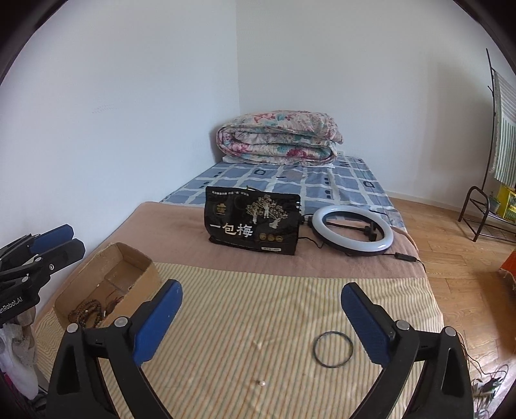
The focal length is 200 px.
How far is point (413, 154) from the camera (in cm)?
122.8
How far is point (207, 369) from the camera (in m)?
0.247
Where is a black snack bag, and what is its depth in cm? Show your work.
Location: (244, 219)
Endpoints: (248, 249), (254, 190)
Span in pixels = √((254 - 248)² + (249 - 190)²) = 59 px
Physical span ≈ 14.9 cm
Distance = focal length · physical span / span in pixels = 200 · 14.9 / 59 = 50.5 cm
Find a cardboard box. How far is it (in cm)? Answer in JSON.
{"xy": [119, 272], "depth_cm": 40.5}
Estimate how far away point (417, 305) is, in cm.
29.9
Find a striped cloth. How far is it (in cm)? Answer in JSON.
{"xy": [241, 329], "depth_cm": 31.4}
